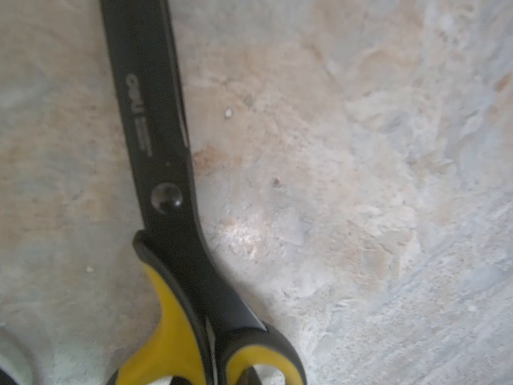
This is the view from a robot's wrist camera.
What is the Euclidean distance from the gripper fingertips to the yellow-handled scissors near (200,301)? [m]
0.033 m
